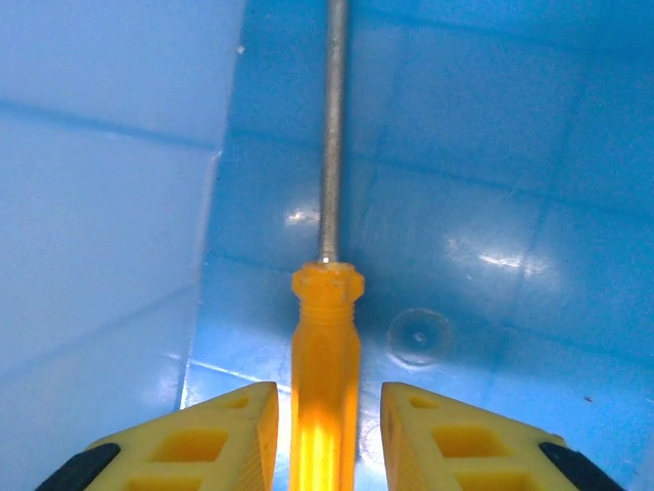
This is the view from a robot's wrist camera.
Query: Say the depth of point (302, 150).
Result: approximately 4.1 inches
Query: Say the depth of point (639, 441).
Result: approximately 4.0 inches
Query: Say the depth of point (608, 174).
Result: approximately 3.6 inches
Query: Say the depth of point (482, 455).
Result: approximately 2.8 inches
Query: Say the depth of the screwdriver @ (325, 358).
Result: approximately 3.6 inches
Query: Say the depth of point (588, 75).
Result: approximately 3.5 inches
